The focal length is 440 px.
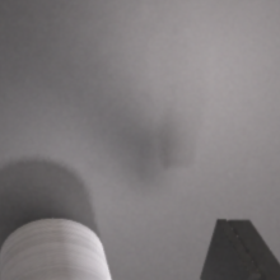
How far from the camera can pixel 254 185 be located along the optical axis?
132 millimetres

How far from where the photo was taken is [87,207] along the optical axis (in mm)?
123

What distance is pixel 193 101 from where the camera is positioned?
113 mm

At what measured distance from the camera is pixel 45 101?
0.103 meters

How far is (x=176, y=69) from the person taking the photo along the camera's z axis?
0.353 feet

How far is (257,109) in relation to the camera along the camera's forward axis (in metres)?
0.119
